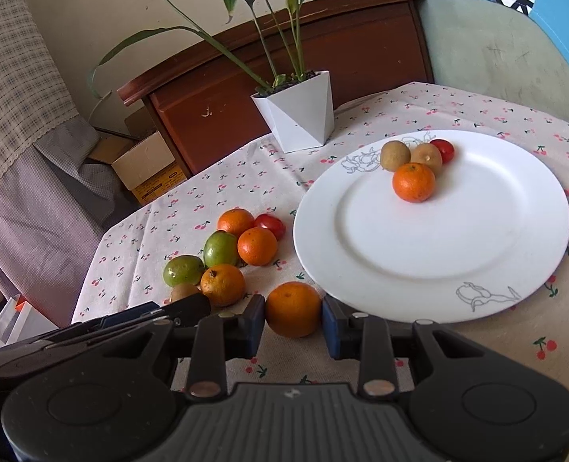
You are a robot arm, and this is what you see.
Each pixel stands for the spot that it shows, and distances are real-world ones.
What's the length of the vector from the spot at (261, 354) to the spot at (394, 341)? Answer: 9.9 cm
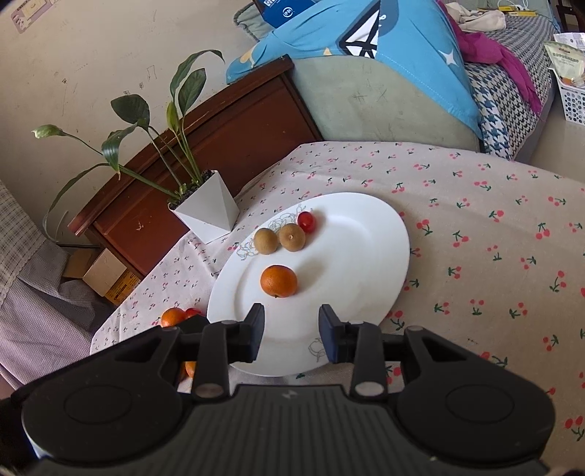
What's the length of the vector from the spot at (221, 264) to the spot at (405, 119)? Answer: 32.6 cm
